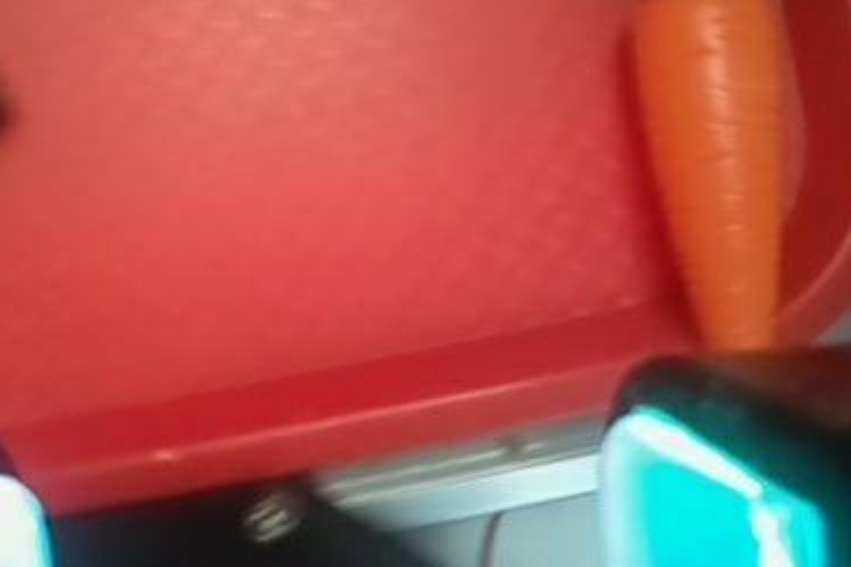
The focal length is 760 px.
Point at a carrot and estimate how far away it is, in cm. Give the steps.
Pixel: (704, 33)
Endpoints: (639, 96), (779, 90)
Size in the image = √((779 - 639)² + (96 - 90)²) = 140 px
Real size ≈ 3.1 cm
Distance = focal length × real size / size in the image = 760 × 3.1 / 140 = 16.8 cm
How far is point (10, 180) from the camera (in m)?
0.186
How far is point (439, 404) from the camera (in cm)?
16.8
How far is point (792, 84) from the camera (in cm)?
18.6
